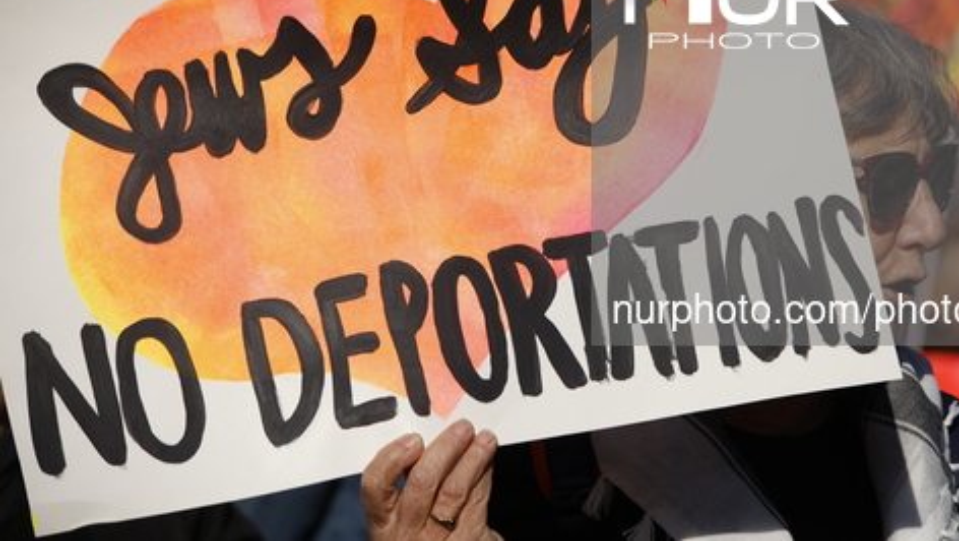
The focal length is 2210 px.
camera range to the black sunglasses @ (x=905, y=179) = 62.1 in
